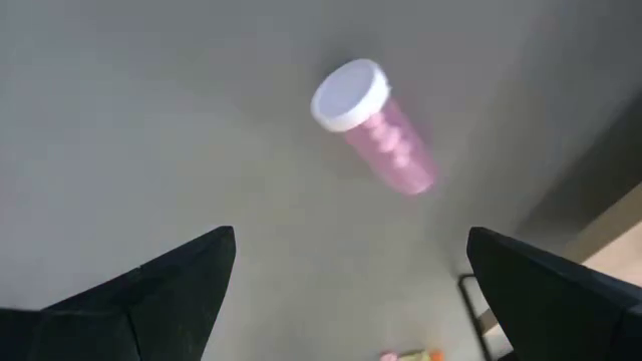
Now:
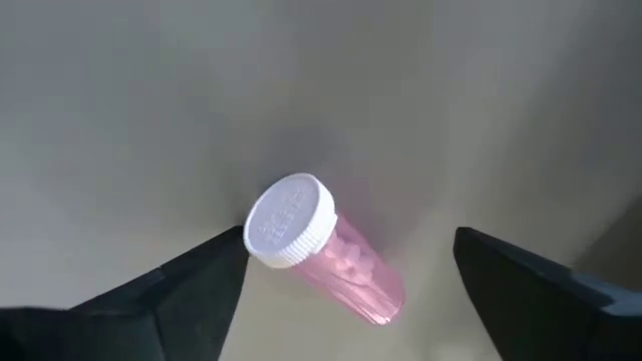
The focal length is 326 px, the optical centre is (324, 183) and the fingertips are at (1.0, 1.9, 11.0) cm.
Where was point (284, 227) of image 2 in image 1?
[344, 99]
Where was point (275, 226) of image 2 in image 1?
[339, 97]
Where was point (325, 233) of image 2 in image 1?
[375, 107]
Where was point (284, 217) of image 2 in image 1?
[346, 91]
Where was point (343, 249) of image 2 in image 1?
[387, 131]
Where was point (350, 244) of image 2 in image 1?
[394, 127]
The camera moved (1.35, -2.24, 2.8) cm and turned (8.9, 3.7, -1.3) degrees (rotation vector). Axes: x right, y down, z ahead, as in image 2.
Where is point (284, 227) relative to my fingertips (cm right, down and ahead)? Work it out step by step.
Same point in image 1: (344, 99)
Lens distortion: small
Corrected for the turn = (344, 99) rotated by (-8.9, -3.7, 1.3) degrees = (324, 152)
Parallax in y = 152 - 227 = -75 px
Pixels from centre = 152 - 183 = -31 px
Depth = (focal length · move down - pixels from centre · move ahead) / parallax = (326 · (-2.24) - (-31) · 2.8) / (-75) = (-730.24 - (-86.8)) / (-75) = -643.44 / (-75) = 8.6 cm
Right of the camera = (x - centre x) · depth / focal length = (284 - 324) · 8.6 / 326 = -1.1 cm
Down from the camera = (y - centre y) · depth / focal length = (227 - 183) · 8.6 / 326 = 1.2 cm
From the fingertips = (right, down, depth) - fingertips = (-1.1, 1.2, 8.6) - (1.0, 1.9, 11.0) = (-2.1, -0.7, -2.4) cm
If I closed now, would that point be between the fingertips? maybe
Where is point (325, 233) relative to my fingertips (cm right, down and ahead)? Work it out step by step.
Same point in image 1: (375, 107)
Lens distortion: small
Corrected for the turn = (375, 107) rotated by (-8.9, -3.7, 1.3) degrees = (354, 160)
Parallax in y = 160 - 233 = -73 px
Pixels from centre = 160 - 183 = -23 px
Depth = (focal length · move down - pixels from centre · move ahead) / parallax = (326 · (-2.24) - (-23) · 2.8) / (-73) = (-730.24 - (-64.4)) / (-73) = -665.84 / (-73) = 9.1 cm
Right of the camera = (x - centre x) · depth / focal length = (325 - 324) · 9.1 / 326 = 0.0 cm
Down from the camera = (y - centre y) · depth / focal length = (233 - 183) · 9.1 / 326 = 1.4 cm
From the fingertips = (right, down, depth) - fingertips = (0.0, 1.4, 9.1) - (1.0, 1.9, 11.0) = (-1.0, -0.5, -1.9) cm
If I closed now, would that point be between the fingertips? maybe
